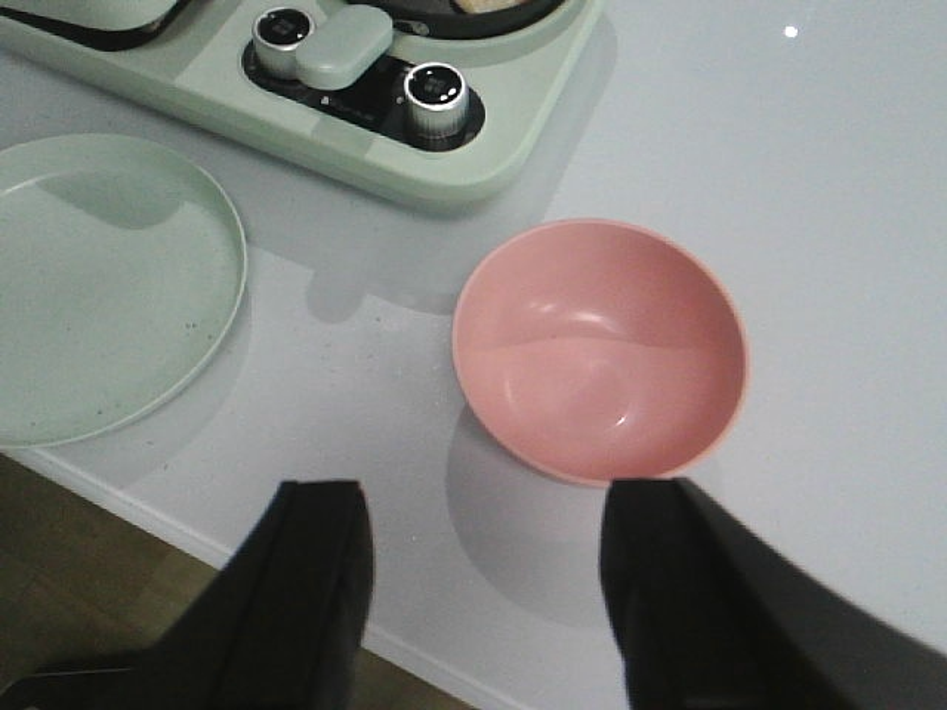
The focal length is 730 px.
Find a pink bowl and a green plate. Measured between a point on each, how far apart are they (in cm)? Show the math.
Pink bowl: pixel (600, 348), depth ≈ 38.1 cm
Green plate: pixel (123, 244), depth ≈ 40.2 cm
Gap across the image ≈ 26.4 cm
Depth gap = 40.2 − 38.1 = 2.1 cm
Total distance = √(gap across the image² + depth gap²) = √(26.4² + 2.1²) = 26.5 cm
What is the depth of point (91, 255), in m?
0.40
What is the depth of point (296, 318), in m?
0.39
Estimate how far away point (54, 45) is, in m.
0.40
